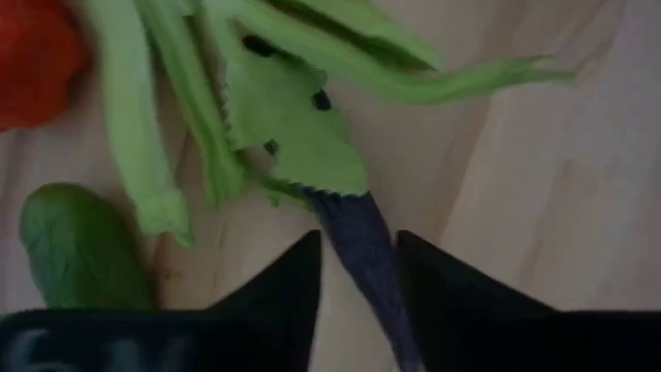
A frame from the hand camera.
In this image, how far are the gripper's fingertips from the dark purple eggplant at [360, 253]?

5 centimeters away.

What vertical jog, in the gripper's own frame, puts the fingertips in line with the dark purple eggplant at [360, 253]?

It's 3 centimeters down in the gripper's frame.

